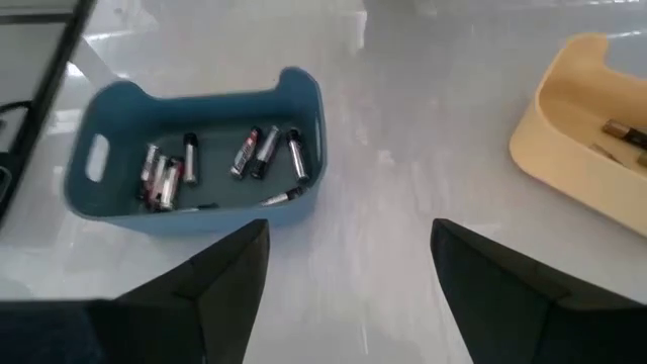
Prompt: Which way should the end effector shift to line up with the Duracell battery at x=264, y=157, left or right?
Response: left

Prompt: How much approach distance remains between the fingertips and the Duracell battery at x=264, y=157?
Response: 14.6 cm

